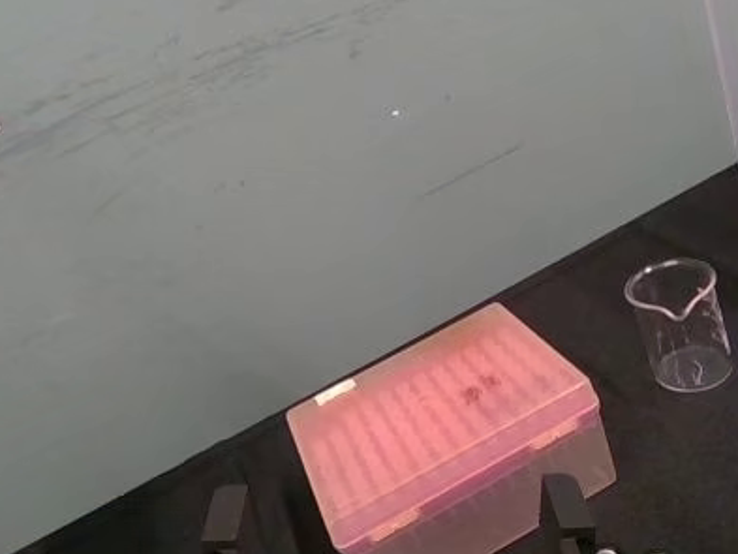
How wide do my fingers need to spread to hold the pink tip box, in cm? 11.7 cm
